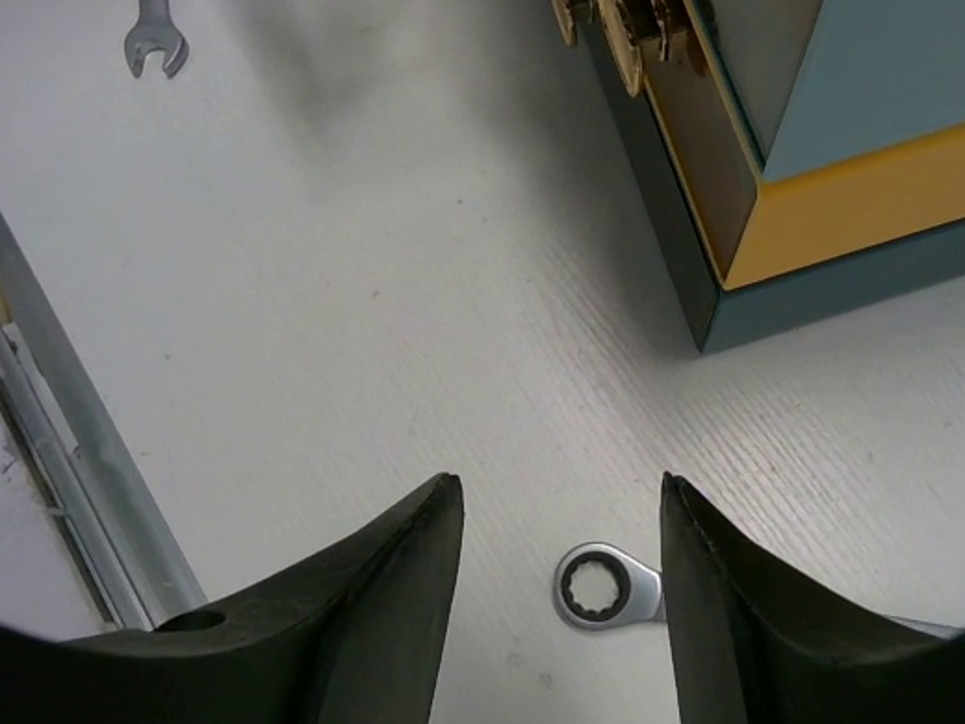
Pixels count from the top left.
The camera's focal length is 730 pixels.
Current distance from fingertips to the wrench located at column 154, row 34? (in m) About 0.377 metres from the wrench located at column 154, row 34.
